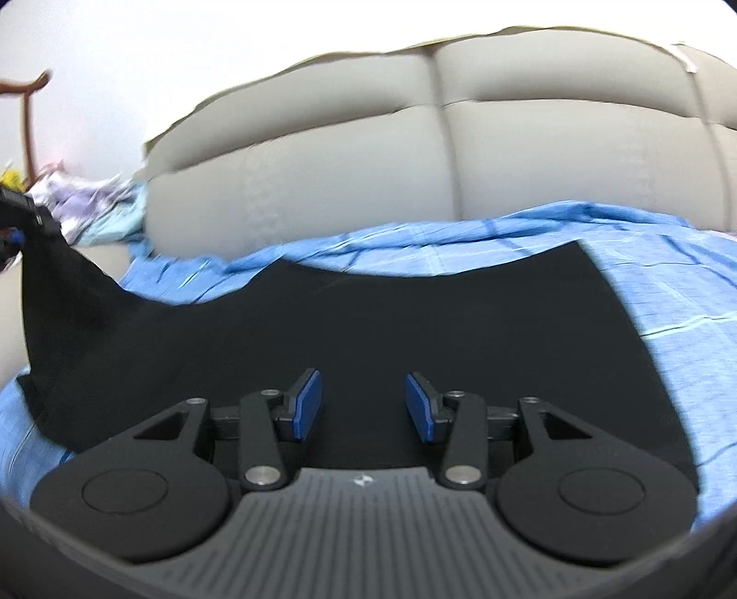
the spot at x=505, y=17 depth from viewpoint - 17.0 inches
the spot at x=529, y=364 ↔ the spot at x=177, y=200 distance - 26.0 inches
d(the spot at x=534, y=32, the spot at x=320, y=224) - 20.4 inches
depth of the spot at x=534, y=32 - 16.3 inches
